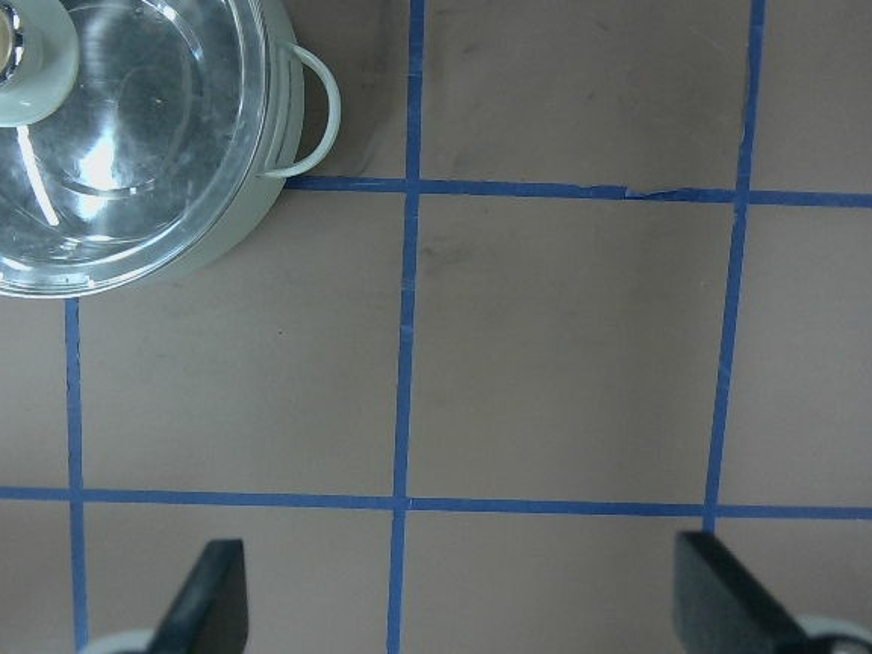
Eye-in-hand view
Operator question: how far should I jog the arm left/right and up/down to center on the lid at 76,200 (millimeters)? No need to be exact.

202 mm left, 88 mm up

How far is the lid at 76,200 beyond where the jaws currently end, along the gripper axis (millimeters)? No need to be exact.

256 mm

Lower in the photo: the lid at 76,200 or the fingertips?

the fingertips

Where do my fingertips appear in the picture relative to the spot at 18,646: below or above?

above

